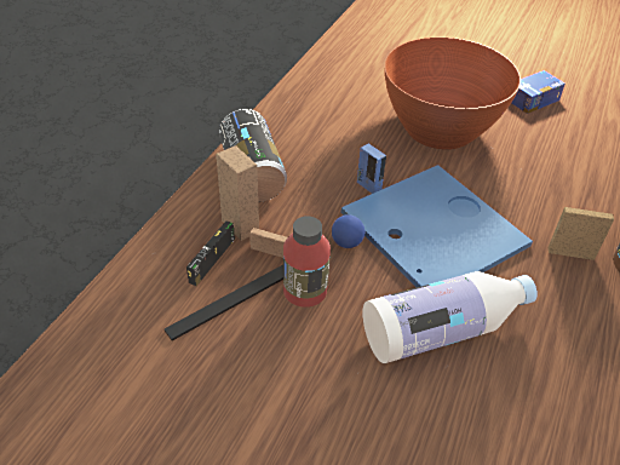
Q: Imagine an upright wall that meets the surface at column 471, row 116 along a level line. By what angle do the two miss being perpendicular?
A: 79 degrees
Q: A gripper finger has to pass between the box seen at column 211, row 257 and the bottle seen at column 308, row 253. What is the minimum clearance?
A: 8.6 cm
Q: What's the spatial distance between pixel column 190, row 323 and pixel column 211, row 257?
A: 8.7 cm
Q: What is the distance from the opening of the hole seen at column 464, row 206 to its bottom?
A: 0.5 cm
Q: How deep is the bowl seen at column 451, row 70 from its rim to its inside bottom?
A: 9.0 cm
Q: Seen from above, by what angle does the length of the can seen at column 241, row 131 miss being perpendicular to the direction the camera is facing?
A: 74 degrees
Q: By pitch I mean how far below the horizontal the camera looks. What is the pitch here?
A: 45 degrees
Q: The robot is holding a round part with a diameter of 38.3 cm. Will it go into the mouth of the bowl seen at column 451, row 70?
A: no
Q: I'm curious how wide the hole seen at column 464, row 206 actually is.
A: 4.1 cm
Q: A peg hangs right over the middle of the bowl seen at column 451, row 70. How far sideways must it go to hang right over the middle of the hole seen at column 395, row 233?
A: 24.9 cm
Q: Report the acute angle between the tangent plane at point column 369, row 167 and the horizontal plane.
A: 90 degrees
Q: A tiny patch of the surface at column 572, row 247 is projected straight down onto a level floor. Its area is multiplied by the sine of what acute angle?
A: 0 degrees
